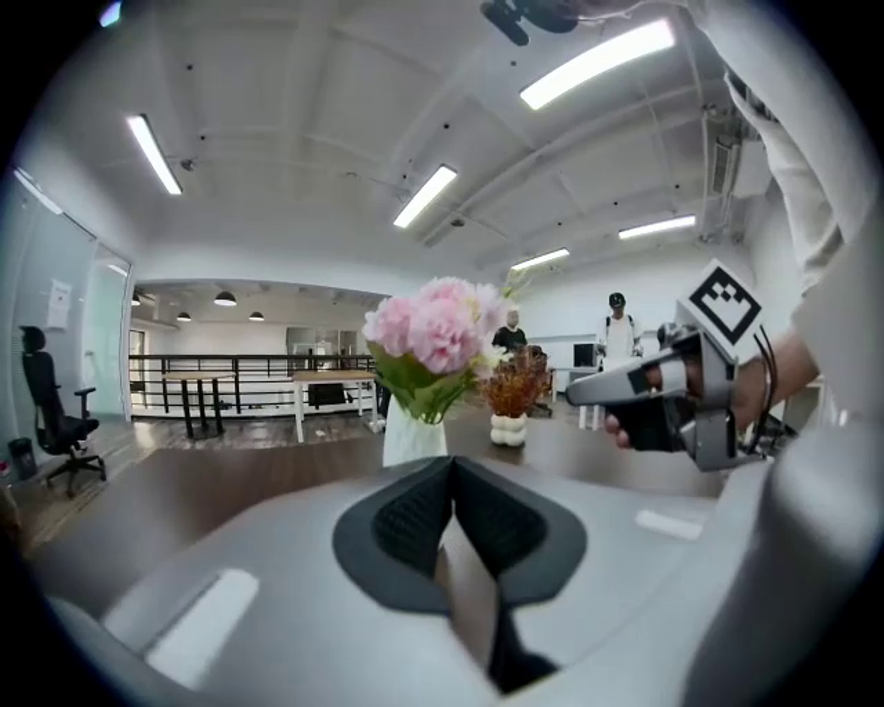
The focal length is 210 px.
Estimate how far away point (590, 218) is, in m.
2.795
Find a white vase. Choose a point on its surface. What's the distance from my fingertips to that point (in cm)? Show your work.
Where the fingertips would meet: at (460, 447), depth ≈ 11.0 cm
White vase: at (409, 441), depth ≈ 18.8 cm
Ahead = object depth - fingertip depth = 18.8 - 11.0 = 7.8 cm
Right of the fingertips ≈ -4.3 cm
Down from the fingertips ≈ 3.2 cm
Total distance = sqrt(ahead^2 + right^2 + down^2) = sqrt(7.8^2 + (-4.3)^2 + 3.2^2) = 9.5 cm
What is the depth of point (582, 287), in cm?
403.3
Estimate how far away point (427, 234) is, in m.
3.737
